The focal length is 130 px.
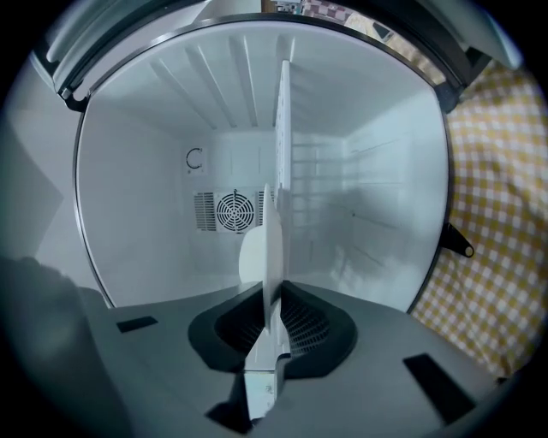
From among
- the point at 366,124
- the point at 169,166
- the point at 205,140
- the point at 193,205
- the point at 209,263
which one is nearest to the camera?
the point at 366,124

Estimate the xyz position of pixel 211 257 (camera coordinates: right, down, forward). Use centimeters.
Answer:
(-15.1, 9.4, 29.2)

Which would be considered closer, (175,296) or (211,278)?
(175,296)

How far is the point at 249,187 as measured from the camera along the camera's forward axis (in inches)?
10.23

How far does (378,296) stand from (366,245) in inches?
3.61

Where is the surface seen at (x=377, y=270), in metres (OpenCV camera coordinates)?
(0.171, 0.085, 0.175)

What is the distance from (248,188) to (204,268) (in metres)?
0.23

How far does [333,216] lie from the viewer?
11.10 inches

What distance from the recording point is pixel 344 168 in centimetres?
25.4

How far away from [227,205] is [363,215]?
26.9 centimetres

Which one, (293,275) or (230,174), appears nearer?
(230,174)

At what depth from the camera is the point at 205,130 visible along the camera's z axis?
210 millimetres

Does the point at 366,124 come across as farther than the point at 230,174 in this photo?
No

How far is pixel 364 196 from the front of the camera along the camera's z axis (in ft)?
0.69

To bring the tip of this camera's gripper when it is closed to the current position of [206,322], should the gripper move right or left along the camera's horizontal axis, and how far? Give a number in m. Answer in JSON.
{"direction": "left", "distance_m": 0.024}

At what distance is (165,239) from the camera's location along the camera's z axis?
0.692 feet

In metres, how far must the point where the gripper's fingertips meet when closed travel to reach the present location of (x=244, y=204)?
0.18

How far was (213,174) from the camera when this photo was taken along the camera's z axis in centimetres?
25.1

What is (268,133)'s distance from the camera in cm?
23.5

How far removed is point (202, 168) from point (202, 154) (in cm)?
3.0

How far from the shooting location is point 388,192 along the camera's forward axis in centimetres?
15.6

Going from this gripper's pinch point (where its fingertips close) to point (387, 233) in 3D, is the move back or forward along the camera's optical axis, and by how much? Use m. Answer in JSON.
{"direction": "forward", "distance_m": 0.054}

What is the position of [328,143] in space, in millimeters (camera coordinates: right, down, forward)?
(117, -165, 246)

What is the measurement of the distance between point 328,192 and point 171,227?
1.124 feet

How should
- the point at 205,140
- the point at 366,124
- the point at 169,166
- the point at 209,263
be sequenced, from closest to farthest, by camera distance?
the point at 366,124 < the point at 169,166 < the point at 205,140 < the point at 209,263

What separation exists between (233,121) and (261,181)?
0.13 m

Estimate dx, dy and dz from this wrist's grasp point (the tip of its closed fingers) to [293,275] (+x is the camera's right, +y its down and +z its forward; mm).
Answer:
(55, 87, 204)
